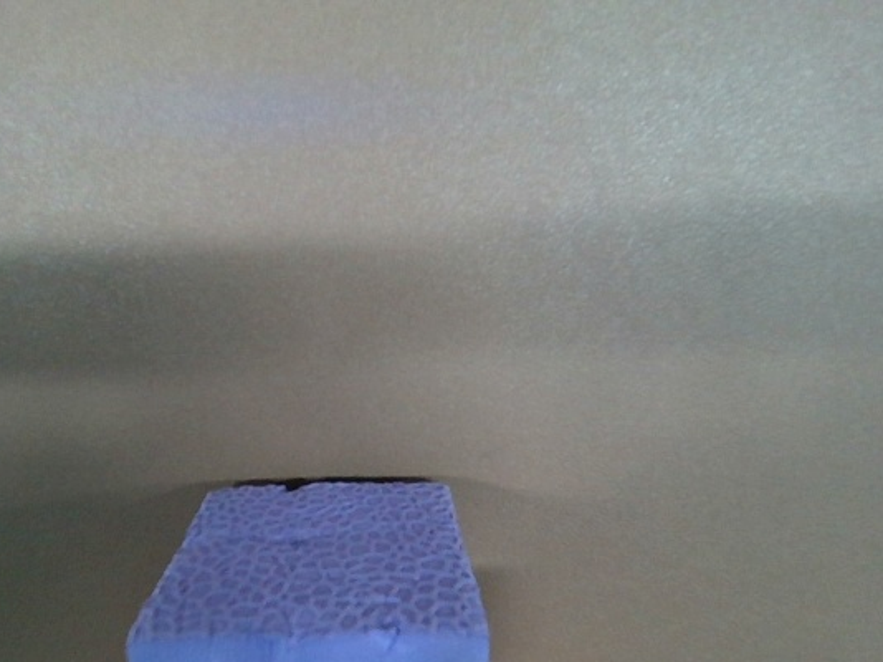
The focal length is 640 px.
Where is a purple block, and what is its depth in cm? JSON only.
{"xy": [321, 599], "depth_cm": 10.7}
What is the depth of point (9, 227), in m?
0.148
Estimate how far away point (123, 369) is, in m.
0.154
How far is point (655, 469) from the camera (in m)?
0.160
